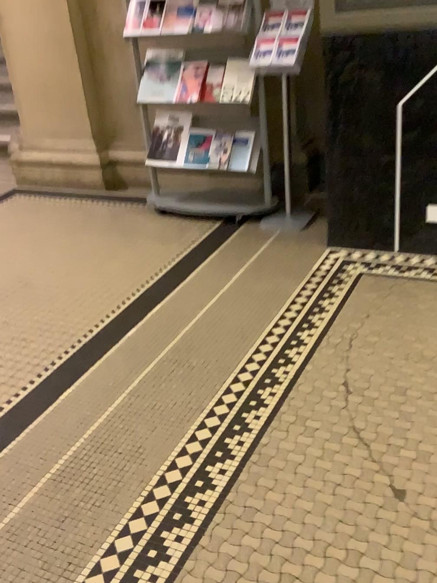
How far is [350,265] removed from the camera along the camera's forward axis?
290 centimetres

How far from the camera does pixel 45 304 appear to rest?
2872 mm

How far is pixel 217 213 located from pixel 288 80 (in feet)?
2.52

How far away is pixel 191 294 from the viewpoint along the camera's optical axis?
112 inches

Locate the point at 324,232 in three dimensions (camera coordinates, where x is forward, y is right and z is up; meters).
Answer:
(3.19, 0.49, 0.27)

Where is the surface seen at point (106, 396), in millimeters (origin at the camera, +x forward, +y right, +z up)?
(2253, -366, -342)

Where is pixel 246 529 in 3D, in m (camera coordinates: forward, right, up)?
(1.69, 0.07, -0.58)

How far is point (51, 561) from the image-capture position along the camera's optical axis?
1.66 metres

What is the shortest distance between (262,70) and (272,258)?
2.82 feet

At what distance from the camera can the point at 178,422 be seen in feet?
6.88

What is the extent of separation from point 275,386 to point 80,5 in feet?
8.93

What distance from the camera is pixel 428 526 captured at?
164cm

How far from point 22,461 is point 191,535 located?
0.60 m

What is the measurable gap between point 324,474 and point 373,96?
5.23ft

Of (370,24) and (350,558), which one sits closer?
(350,558)

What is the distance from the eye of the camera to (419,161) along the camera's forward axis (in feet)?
9.17

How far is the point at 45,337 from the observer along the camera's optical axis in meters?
2.63

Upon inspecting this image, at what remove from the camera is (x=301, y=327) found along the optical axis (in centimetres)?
251

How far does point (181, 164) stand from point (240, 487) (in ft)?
6.89
